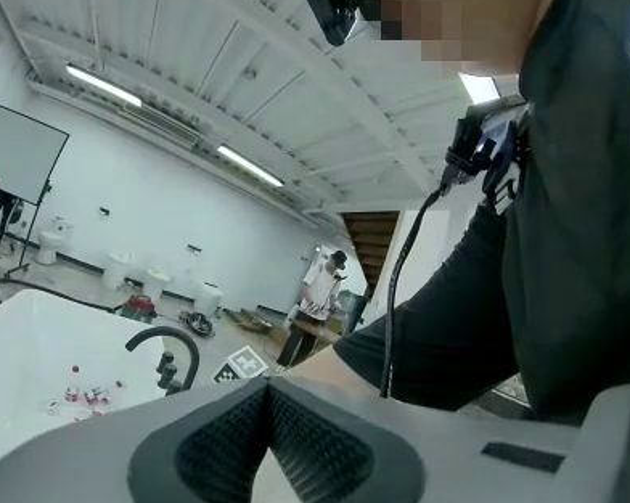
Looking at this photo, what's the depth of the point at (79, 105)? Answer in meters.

2.513 m.

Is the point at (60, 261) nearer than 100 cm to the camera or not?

Nope.

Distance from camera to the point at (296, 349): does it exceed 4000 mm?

Nope.

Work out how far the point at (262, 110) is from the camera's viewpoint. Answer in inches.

110.2 in.

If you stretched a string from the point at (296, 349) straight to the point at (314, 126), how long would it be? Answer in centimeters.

283.7 cm.

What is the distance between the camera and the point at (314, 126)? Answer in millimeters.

2866 mm.

